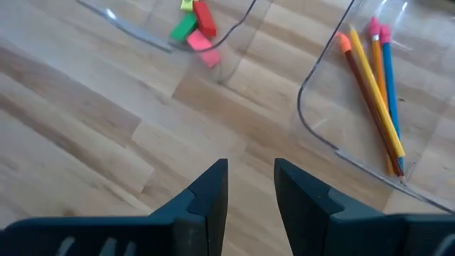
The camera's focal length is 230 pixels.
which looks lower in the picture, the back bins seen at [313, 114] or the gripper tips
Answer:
The gripper tips.
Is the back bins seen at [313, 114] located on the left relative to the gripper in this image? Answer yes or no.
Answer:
No.
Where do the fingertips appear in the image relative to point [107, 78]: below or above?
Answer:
Below.
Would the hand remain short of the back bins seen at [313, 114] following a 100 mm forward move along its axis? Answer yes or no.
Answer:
Yes.
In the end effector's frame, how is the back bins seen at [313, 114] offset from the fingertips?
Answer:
Right 90 mm / down 28 mm / forward 181 mm.
